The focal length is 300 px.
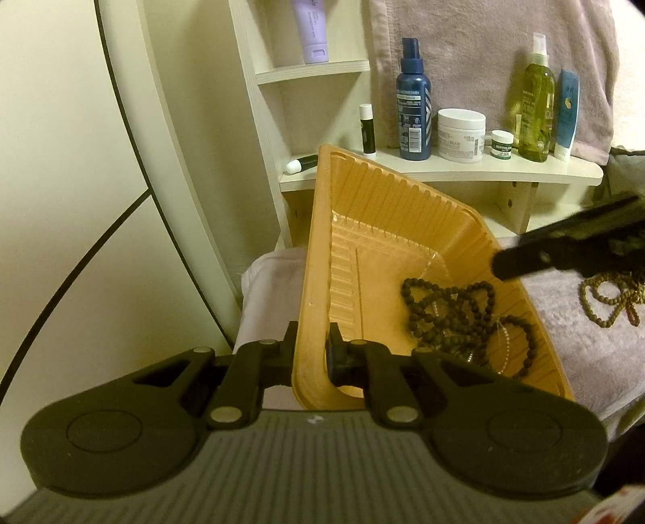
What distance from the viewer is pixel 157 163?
39.1cm

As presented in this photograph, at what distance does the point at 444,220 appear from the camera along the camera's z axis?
33.0cm

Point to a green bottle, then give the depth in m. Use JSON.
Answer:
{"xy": [536, 105], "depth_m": 0.277}

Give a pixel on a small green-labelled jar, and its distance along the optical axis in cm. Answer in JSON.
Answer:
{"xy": [502, 145], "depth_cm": 32.0}

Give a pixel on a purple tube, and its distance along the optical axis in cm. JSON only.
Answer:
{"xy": [310, 30], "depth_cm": 25.7}

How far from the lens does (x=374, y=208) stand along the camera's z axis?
12.65 inches

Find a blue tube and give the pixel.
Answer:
(566,113)

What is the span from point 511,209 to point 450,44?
24.8 cm

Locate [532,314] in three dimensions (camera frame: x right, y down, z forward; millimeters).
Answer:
(183, 50, 204)

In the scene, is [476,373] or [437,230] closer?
[476,373]

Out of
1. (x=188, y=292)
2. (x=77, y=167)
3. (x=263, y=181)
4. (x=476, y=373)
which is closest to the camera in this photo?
(x=476, y=373)

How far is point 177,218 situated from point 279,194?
210mm

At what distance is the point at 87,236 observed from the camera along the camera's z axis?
28.5cm

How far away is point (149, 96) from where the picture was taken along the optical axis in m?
0.326

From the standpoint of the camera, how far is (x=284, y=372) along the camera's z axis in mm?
89

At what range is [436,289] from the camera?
27.9 cm

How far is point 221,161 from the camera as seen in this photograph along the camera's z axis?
1.419ft

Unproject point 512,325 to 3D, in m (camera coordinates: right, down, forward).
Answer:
(0.171, 0.062, 0.219)

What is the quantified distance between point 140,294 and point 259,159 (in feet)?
0.876

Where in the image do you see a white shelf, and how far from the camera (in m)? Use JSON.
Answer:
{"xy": [463, 169], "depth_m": 0.316}

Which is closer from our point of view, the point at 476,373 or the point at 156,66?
the point at 476,373

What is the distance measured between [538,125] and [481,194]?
0.505 feet

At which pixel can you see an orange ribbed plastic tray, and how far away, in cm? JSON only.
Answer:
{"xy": [363, 225], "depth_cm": 32.8}
